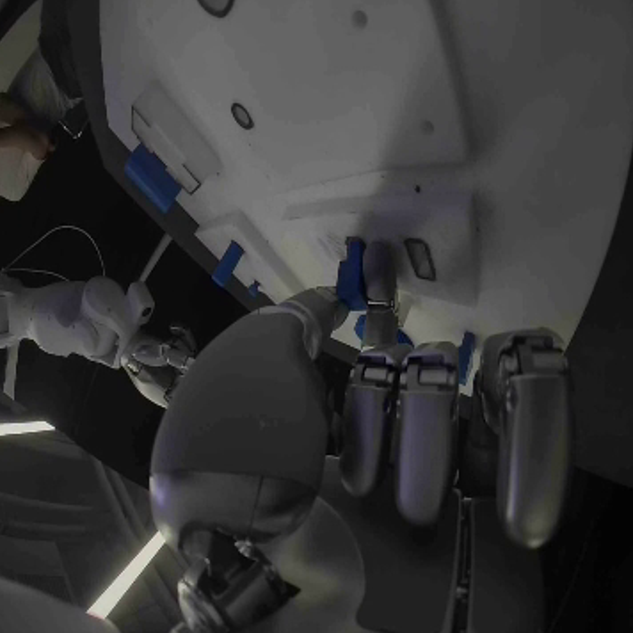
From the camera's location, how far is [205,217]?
27.0 cm

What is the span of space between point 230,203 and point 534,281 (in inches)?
8.83

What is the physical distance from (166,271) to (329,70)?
1.378 m

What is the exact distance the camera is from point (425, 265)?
107 millimetres

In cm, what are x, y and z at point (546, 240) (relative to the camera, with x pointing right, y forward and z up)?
(8.4, 6.1, 2.3)

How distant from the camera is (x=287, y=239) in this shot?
7.79 inches

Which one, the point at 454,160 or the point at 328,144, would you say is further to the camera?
the point at 328,144

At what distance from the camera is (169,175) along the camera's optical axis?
0.671 feet

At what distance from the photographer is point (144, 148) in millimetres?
182

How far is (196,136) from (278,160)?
81 millimetres

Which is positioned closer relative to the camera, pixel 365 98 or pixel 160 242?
pixel 365 98

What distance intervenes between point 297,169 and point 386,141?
5.0cm

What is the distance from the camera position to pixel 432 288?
4.60 inches

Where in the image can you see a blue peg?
(352, 272)

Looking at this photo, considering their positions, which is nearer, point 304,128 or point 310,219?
point 304,128

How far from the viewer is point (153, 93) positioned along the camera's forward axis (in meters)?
0.114

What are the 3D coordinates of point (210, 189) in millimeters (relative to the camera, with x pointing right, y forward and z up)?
(-98, 201, 93)

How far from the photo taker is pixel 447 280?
0.104 meters
